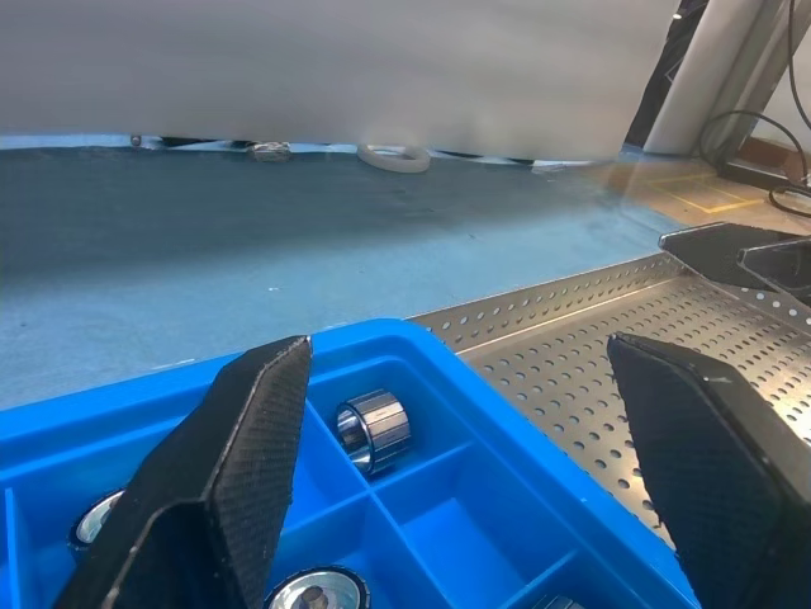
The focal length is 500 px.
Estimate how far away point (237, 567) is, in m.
0.064
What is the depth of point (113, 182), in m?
0.444
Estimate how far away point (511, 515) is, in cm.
19.2
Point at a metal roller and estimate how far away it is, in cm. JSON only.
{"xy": [373, 419], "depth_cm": 21.3}
